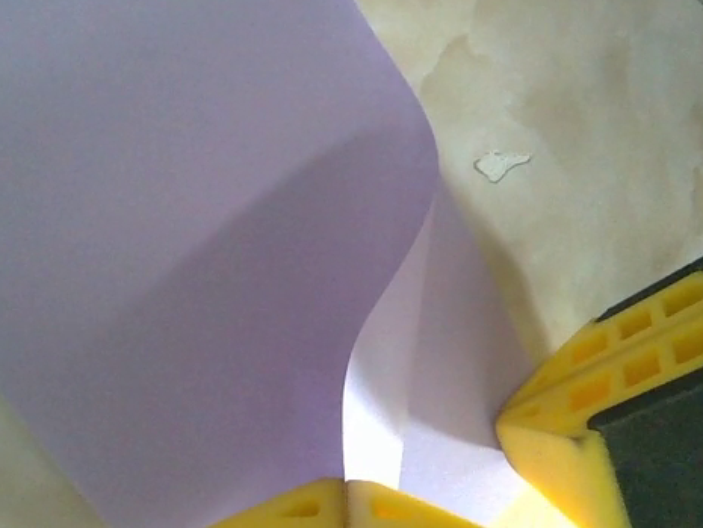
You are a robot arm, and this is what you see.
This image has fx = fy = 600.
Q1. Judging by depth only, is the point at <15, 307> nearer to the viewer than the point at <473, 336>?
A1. yes

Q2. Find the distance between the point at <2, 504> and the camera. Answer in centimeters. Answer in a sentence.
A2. I'd say 9.9 centimetres.

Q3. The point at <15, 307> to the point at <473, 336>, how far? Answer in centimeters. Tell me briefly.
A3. approx 9.8 centimetres

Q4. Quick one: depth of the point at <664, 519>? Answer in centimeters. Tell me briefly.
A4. Estimated at 10.8 centimetres.

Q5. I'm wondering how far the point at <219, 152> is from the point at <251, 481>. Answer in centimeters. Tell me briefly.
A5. approx 6.6 centimetres

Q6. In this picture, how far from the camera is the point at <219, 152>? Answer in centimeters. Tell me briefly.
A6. Around 11.6 centimetres.

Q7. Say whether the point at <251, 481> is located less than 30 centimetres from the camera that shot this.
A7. yes

